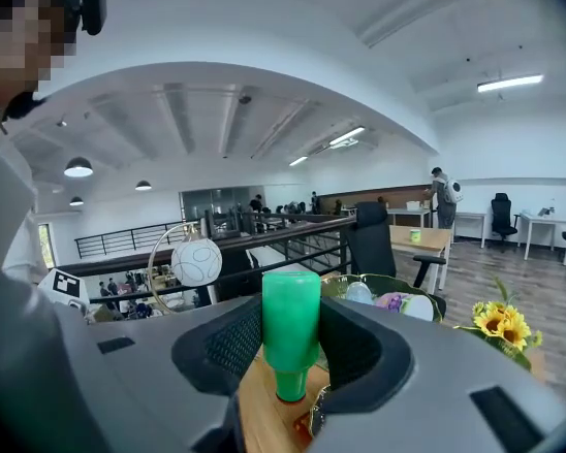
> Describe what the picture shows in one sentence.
A gripper holds a green bottle-like object above a wooden table in a bright, open office with railings, desks, chairs, yellow flowers and a person standing in the background.
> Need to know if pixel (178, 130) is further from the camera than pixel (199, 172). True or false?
False.
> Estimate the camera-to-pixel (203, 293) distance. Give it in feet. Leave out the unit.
2.8
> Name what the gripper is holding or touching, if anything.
A green bottle-like object
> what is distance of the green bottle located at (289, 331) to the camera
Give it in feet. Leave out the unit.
0.3
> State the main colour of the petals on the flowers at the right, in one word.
Yellow
